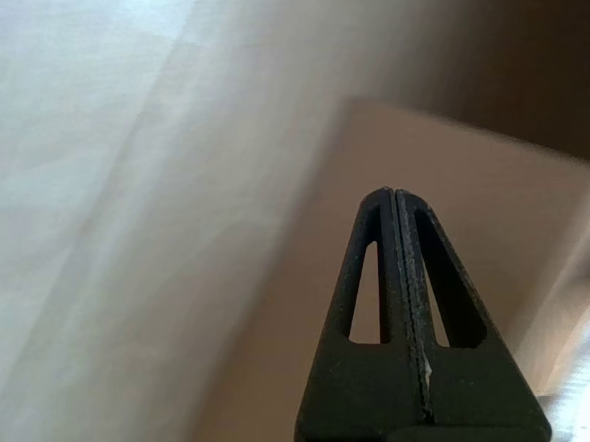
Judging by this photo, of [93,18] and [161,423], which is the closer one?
[93,18]

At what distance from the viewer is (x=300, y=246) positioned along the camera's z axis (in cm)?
22.9

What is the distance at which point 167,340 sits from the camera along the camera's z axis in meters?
0.218

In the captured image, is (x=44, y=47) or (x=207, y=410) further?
(x=207, y=410)

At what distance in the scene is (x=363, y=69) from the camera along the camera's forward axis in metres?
0.211

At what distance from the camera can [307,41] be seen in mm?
193

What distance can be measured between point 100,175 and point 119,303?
5.5 cm

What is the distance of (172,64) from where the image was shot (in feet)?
0.576

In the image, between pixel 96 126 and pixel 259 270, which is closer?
pixel 96 126

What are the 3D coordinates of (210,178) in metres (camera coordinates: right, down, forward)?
(-0.034, -0.018, 0.198)

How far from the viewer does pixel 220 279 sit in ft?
0.719

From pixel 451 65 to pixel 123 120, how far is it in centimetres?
15.9

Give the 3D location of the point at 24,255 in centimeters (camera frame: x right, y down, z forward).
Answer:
(-9.6, 1.2, 17.9)

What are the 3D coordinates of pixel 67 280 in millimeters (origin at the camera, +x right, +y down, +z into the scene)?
(-86, 23, 189)

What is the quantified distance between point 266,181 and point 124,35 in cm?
7.8

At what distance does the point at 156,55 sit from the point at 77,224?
0.224ft

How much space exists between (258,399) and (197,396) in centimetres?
3.2

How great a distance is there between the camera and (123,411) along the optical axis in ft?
0.728

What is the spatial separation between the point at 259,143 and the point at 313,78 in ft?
0.120

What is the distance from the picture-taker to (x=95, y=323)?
0.200m

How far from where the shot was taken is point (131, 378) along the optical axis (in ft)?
0.713
